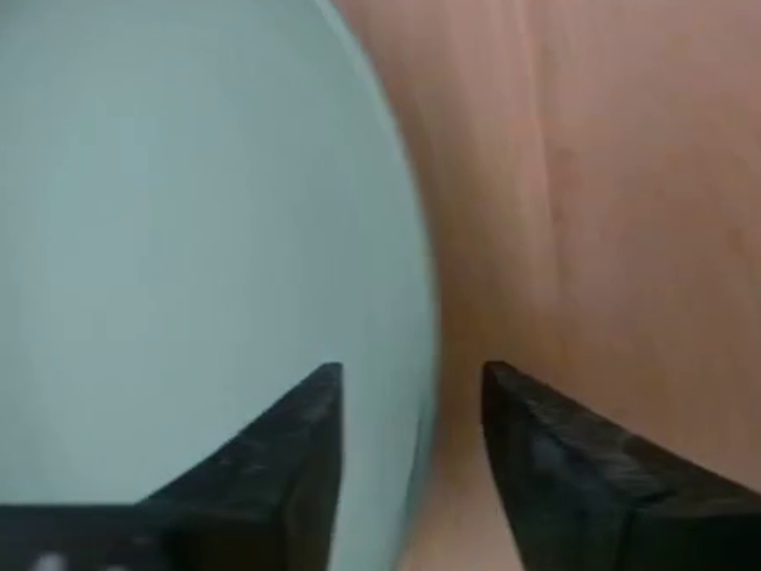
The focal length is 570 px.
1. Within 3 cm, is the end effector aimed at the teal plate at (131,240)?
no
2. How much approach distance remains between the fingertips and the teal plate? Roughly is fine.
That'd be 5 cm.
